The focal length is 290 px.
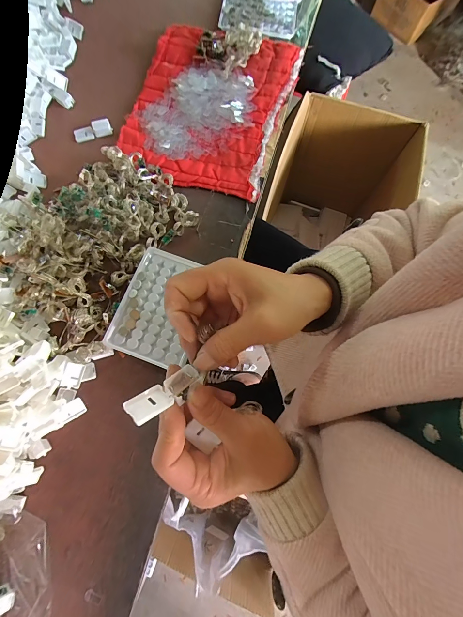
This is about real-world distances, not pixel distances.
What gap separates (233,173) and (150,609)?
3.946 feet

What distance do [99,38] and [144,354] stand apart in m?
0.555

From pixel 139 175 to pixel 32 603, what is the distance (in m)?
0.465

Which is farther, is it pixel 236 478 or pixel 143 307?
pixel 143 307

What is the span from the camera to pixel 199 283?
20.3 cm

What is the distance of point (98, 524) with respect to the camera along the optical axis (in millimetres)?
304

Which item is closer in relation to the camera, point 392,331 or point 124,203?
point 392,331

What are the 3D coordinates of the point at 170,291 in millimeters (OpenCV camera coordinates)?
(-43, -12, 203)

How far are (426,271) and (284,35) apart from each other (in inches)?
21.29

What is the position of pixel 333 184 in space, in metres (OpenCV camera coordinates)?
(0.372, -0.449, 1.040)

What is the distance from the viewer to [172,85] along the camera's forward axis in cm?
44.8

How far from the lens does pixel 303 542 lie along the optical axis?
0.231 m

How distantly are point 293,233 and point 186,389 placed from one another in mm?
980

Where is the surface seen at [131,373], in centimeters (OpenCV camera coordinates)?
(-12.3, 7.9, 35.0)

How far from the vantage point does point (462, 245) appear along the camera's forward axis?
18.5cm

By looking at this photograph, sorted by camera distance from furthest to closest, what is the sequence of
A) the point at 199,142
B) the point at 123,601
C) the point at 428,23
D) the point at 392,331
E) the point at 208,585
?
the point at 428,23
the point at 208,585
the point at 199,142
the point at 123,601
the point at 392,331

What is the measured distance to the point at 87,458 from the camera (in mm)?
318

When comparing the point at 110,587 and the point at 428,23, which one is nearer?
the point at 110,587

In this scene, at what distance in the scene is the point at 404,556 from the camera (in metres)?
0.172

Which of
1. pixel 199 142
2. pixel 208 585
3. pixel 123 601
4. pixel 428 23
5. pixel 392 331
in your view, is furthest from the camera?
pixel 428 23

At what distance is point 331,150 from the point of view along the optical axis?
91.4 cm

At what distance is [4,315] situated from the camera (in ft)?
1.070

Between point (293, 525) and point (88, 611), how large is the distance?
0.777 ft
